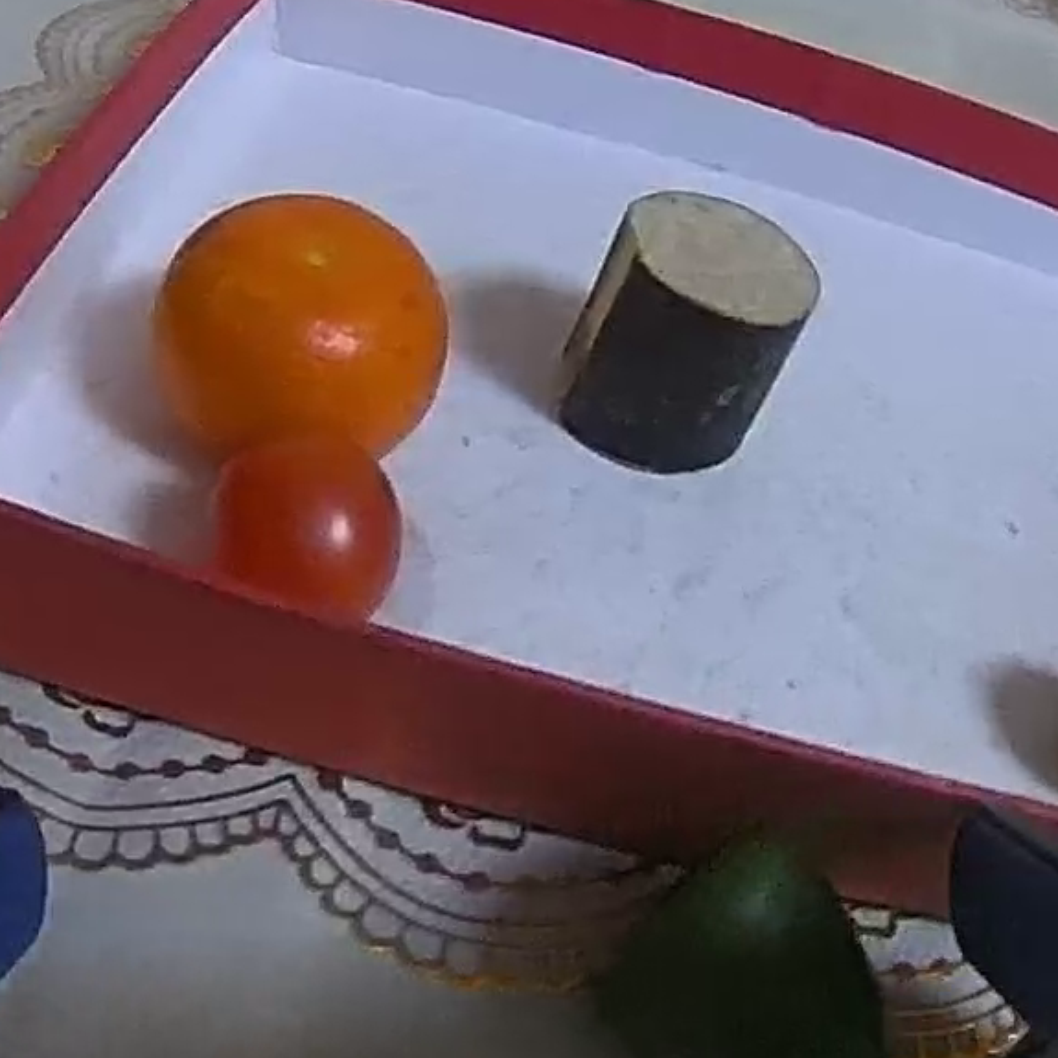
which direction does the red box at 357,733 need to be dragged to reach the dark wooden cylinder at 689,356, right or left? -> right
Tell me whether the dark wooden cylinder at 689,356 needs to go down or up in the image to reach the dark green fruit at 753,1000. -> down
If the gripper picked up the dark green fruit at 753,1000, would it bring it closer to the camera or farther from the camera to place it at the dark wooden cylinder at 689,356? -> farther
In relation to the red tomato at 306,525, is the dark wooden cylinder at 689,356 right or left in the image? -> right
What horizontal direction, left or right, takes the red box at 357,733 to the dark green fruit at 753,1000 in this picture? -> right
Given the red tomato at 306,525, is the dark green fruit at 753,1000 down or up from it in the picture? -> down
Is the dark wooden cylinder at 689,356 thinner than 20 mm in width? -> no
